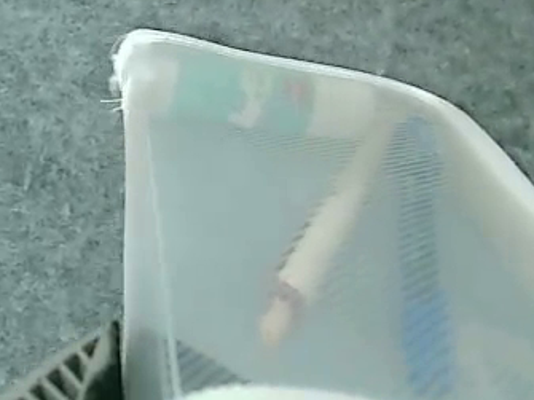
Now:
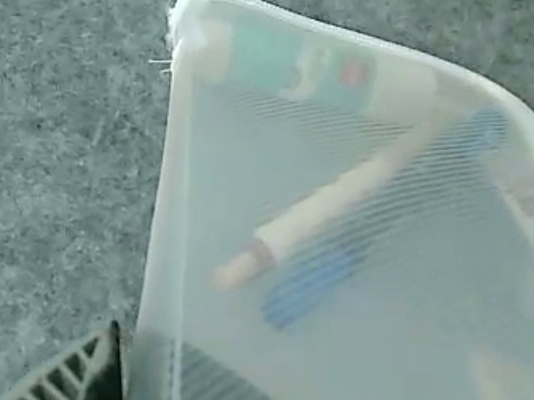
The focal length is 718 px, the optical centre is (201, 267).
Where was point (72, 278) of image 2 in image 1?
[23, 318]
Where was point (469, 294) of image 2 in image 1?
[394, 274]
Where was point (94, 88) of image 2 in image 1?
[18, 138]
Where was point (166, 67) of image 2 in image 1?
[82, 108]
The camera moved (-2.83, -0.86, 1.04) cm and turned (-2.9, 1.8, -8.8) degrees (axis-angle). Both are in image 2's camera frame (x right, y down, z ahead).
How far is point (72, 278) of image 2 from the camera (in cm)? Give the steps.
Match in image 1: (23, 318)
Lens distortion: small
Corrected for the turn = (23, 318) rotated by (2.9, -1.8, 8.8) degrees = (-4, 252)
Shift in x = -4 - 72 = -76 px
Pixels from centre = -4 - 201 = -205 px
Depth = (focal length * move right - pixels from centre * move ahead) / shift = (718 * (-2.83) - (-205) * 1.04) / (-76) = (-2031.94 - (-213.2)) / (-76) = -1818.74 / (-76) = 23.9 cm
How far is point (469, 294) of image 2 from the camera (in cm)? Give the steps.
Match in image 1: (394, 274)
Lens distortion: small
Corrected for the turn = (394, 274) rotated by (2.9, -1.8, 8.8) degrees = (370, 265)
Shift in x = 370 - 469 = -99 px
Pixels from centre = 370 - 201 = 169 px
Depth = (focal length * move right - pixels from centre * move ahead) / shift = (718 * (-2.83) - 169 * 1.04) / (-99) = (-2031.94 - 175.76) / (-99) = -2207.7 / (-99) = 22.3 cm
